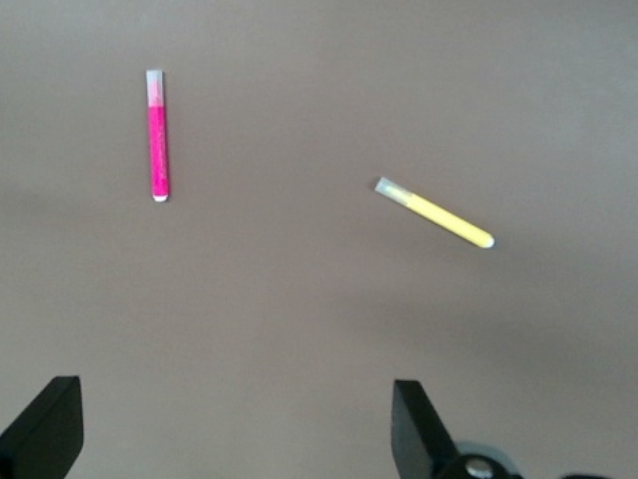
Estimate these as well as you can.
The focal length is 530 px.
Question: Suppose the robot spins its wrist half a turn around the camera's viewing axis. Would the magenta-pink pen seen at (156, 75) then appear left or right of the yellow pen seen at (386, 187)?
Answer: right

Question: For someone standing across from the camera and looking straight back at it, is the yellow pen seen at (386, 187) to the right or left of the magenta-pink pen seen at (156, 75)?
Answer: left

